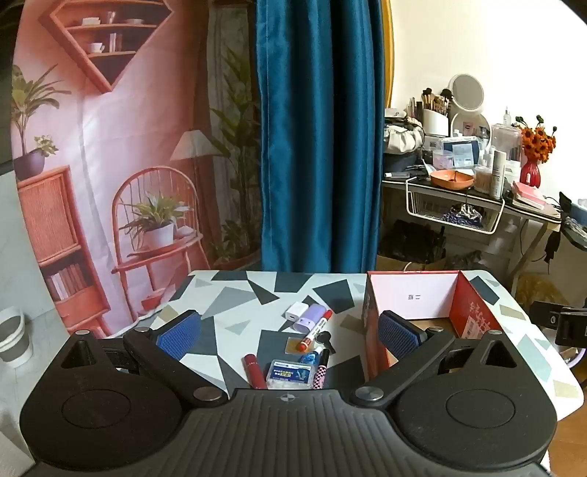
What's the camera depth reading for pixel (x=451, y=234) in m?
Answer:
1.305
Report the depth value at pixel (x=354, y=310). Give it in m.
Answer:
0.658
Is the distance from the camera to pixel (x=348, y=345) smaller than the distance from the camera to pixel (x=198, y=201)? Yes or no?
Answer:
Yes
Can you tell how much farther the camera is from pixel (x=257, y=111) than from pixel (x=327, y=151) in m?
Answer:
0.651
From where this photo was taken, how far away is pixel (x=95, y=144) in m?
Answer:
0.747
